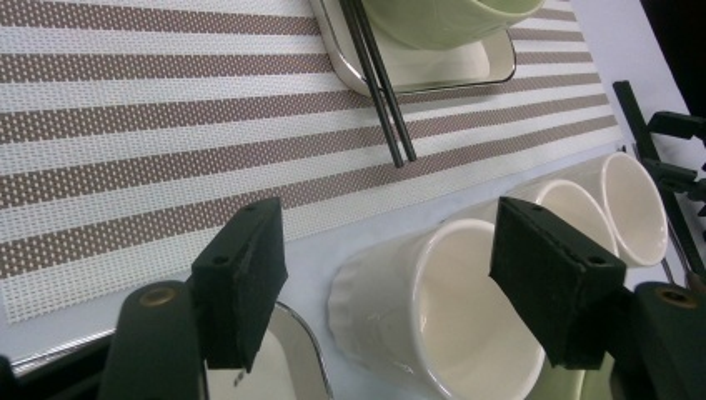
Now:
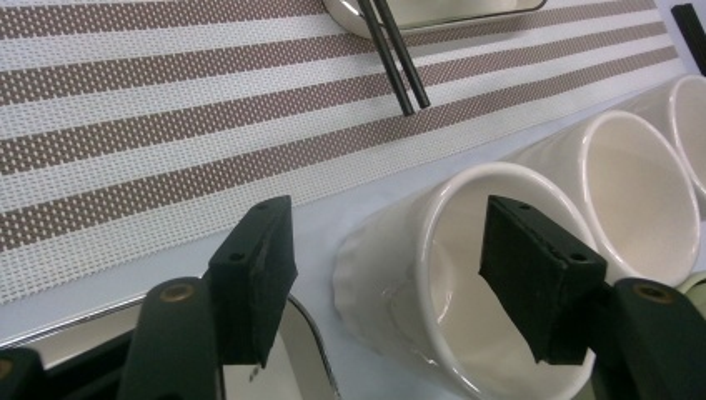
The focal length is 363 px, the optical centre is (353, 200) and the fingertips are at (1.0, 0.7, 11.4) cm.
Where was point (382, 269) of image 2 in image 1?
[377, 296]
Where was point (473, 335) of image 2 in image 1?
[450, 352]
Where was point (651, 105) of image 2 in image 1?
[589, 173]
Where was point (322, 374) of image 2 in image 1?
[319, 382]
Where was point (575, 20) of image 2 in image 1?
[536, 89]
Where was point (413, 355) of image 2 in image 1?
[395, 367]
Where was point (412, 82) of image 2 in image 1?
[401, 135]
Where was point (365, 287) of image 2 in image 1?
[359, 310]
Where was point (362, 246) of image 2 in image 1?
[357, 276]
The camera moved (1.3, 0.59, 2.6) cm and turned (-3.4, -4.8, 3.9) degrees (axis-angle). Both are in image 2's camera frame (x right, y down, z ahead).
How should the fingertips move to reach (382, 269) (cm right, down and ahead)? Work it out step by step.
In image 1: (377, 296)
Lens distortion: small
Without the rotation = (377, 296) rotated by (3.4, 4.8, -3.9) degrees = (413, 271)
Parallax in x = 413 - 382 = 31 px
Pixels from centre = 413 - 353 = 60 px
Depth = (focal length * move right - pixels from centre * move ahead) / parallax = (363 * 1.3 - 60 * 2.6) / 31 = (471.9 - 156) / 31 = 315.9 / 31 = 10.2 cm
Right of the camera = (x - centre x) * depth / focal length = (382 - 353) * 10.2 / 363 = 0.8 cm
Down from the camera = (y - centre y) * depth / focal length = (269 - 200) * 10.2 / 363 = 1.9 cm
Offset = (right, down, depth) - fingertips = (0.8, 1.9, 10.2) - (1.0, 0.7, 11.4) = (-0.2, 1.2, -1.2) cm
Is that point where the fingertips would close? yes
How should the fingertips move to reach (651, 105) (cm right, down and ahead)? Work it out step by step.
In image 1: (589, 173)
Lens distortion: small
Without the rotation = (589, 173) rotated by (3.4, 4.8, -3.9) degrees = (634, 131)
Parallax in y = 131 - 105 = 26 px
Pixels from centre = 131 - 200 = -69 px
Depth = (focal length * move down - pixels from centre * move ahead) / parallax = (363 * 0.59 - (-69) * 2.6) / 26 = (214.17 - (-179.4)) / 26 = 393.57 / 26 = 15.1 cm
Right of the camera: about 12.6 cm
Down from the camera: about -4.0 cm
Offset = (right, down, depth) - fingertips = (12.6, -4.0, 15.1) - (1.0, 0.7, 11.4) = (11.6, -4.7, 3.7) cm
Is that point where the fingertips would close? no
